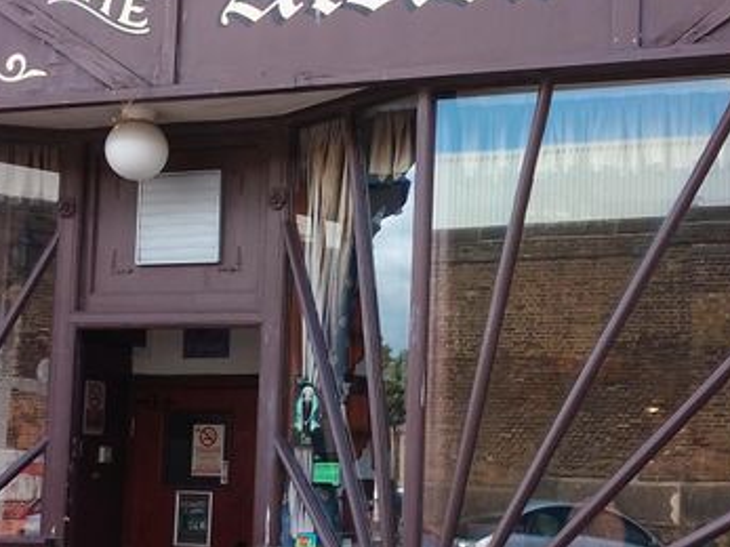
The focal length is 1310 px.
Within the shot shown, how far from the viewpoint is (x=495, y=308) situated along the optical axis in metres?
5.11

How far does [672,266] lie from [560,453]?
0.87 m

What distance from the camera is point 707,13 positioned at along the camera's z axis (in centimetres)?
477

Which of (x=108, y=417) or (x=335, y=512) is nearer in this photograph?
(x=335, y=512)

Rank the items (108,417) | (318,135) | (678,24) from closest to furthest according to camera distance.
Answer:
(678,24)
(318,135)
(108,417)

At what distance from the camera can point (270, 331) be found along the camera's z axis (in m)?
5.74

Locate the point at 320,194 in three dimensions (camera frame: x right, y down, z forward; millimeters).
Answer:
(-192, -345, 5808)

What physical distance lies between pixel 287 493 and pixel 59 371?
50.7 inches

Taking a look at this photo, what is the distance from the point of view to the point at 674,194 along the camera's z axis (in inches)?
199

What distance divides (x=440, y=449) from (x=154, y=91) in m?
1.92

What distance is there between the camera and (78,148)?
20.6 feet

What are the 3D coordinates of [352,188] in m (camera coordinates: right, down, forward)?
(-0.05, -0.36, 5.63)

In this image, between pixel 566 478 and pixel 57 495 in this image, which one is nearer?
pixel 566 478

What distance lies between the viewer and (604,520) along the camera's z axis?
4954 millimetres

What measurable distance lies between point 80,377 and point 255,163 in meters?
1.33

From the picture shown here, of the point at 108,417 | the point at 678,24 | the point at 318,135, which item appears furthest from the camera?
the point at 108,417

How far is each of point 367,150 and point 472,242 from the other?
0.70 m

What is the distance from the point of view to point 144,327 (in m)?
5.99

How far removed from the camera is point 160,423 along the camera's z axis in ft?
24.8

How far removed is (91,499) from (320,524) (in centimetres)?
201

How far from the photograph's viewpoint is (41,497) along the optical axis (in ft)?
20.2

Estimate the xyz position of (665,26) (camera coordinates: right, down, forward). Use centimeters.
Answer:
(111, -91, 483)

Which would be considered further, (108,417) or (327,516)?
(108,417)
